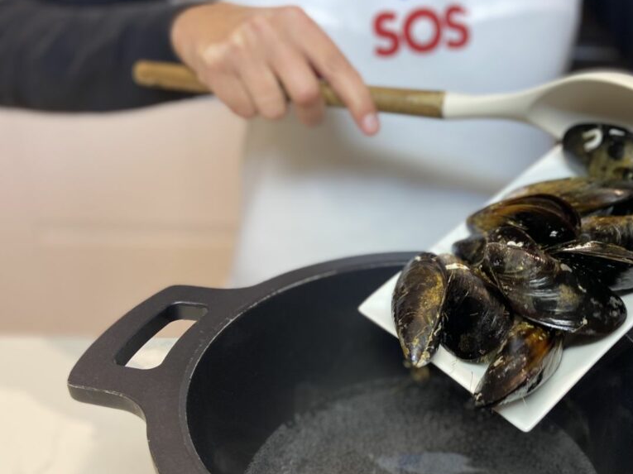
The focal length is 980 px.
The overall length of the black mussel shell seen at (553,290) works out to 2.7 in.
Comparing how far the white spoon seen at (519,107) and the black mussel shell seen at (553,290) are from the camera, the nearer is the black mussel shell.
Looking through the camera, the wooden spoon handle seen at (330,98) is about 22.4 in away.
